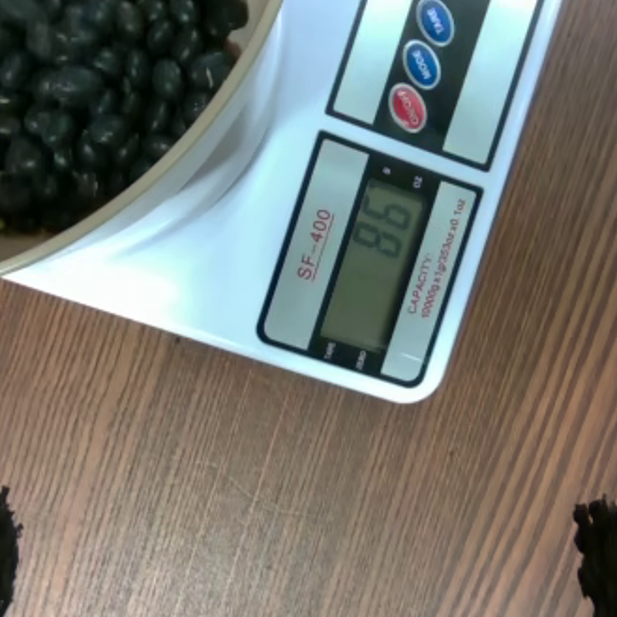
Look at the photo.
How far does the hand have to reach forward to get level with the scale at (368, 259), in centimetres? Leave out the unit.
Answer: 10.9
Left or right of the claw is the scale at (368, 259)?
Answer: right
